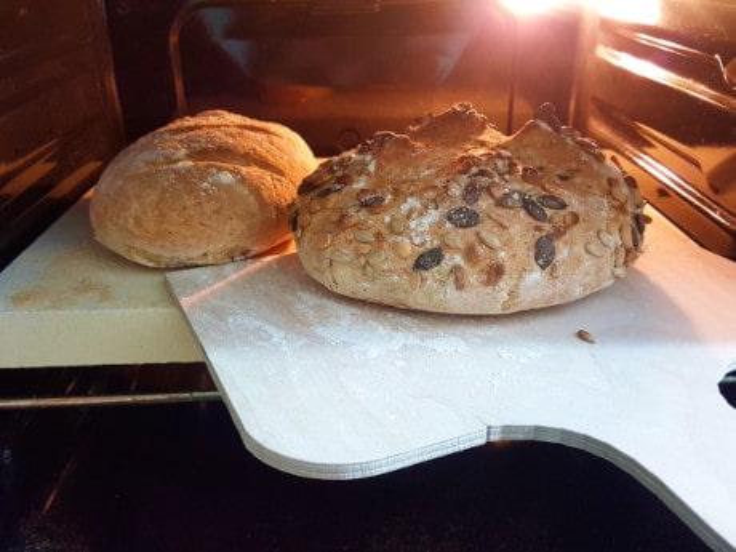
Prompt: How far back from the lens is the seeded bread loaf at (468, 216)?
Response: Around 614 millimeters.

